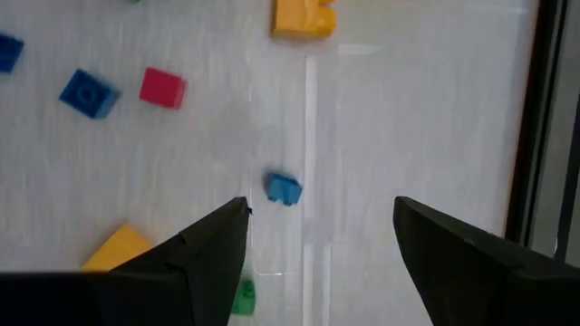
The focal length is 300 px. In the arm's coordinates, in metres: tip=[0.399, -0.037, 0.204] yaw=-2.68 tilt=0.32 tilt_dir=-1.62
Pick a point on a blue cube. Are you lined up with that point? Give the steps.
Blue cube: at (283, 188)
Going straight down, the gripper lands at: (267, 163)
Error right in the image ≈ 0.012 m
Error up in the image ≈ -0.021 m
Image right, in the arm's axes = (cos(yaw), sin(yaw)) = (cos(-2.68), sin(-2.68)) = (-0.895, -0.445)
Image up, in the arm's axes = (-sin(yaw), cos(yaw)) = (0.445, -0.895)
Move = error right × image right + error up × image up = 0.012 × (-0.895, -0.445) + (-0.021) × (0.445, -0.895) = (-0.020, 0.013) m
Goal = tip + move = (0.399, -0.037) + (-0.020, 0.013) = (0.379, -0.024) m
Distance to move = √((-0.020)² + 0.013²) = 0.024 m
Lined up (within 0.02 m)? 0.024 ≥ 0.02, so no
